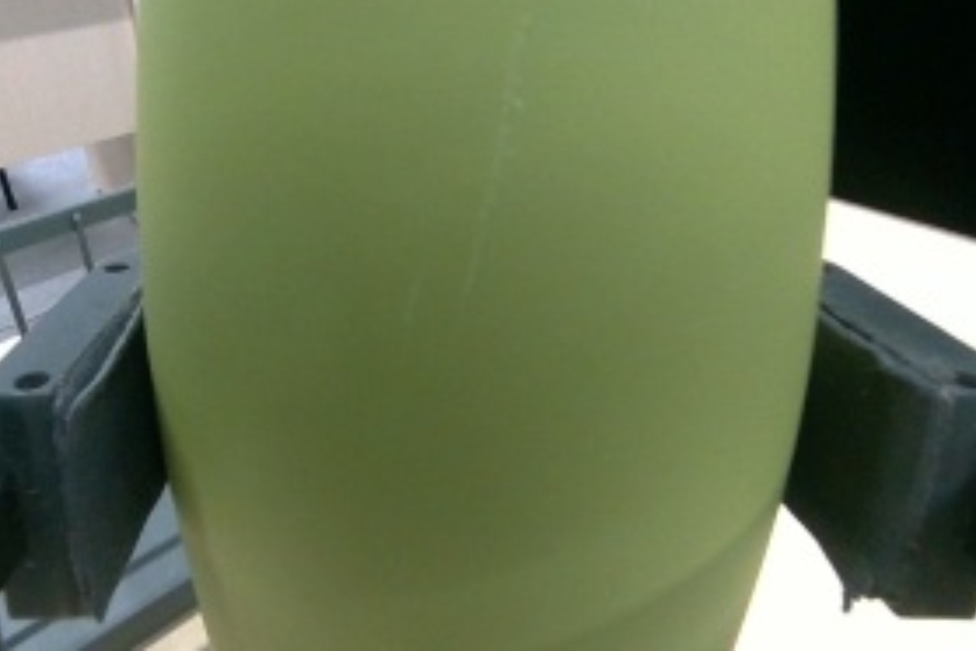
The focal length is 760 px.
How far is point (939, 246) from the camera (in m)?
0.42
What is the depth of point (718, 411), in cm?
6.4
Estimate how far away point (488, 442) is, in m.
0.06
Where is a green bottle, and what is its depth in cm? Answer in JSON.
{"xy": [484, 113], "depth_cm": 5.3}
